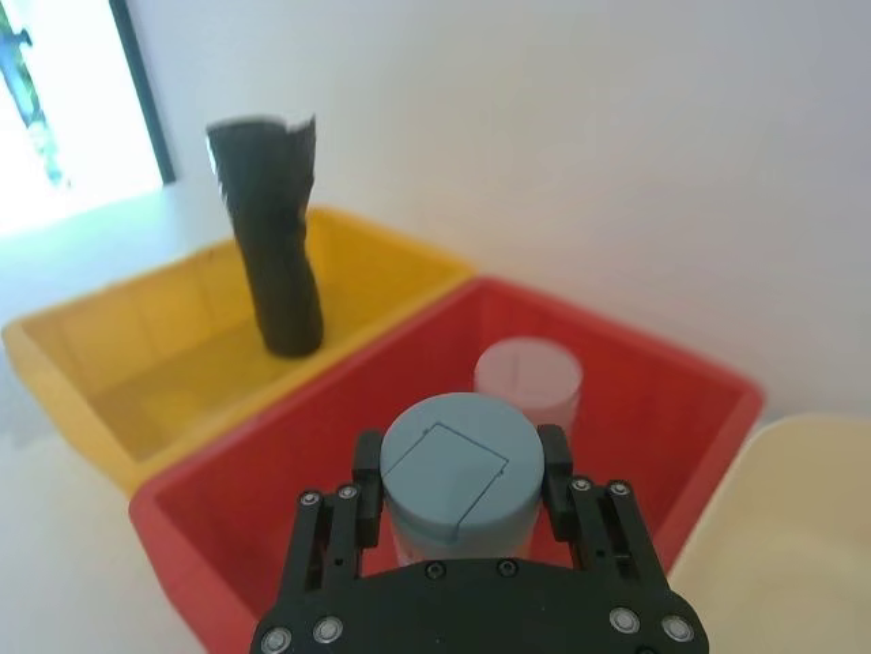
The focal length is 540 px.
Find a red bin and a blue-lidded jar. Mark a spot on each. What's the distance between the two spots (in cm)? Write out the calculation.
Red bin: pixel (245, 470), depth ~ 24.8 cm
Blue-lidded jar: pixel (457, 473), depth ~ 15.0 cm
Offset across the image ~ 9.8 cm
Depth offset = 24.8 - 15.0 = 9.8 cm
Total distance = sqrt(offset across the image**2 + depth offset**2) = sqrt(9.8**2 + 9.8**2) = 13.9 cm
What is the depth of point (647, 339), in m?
0.29
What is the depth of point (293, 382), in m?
0.27
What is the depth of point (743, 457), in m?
0.22
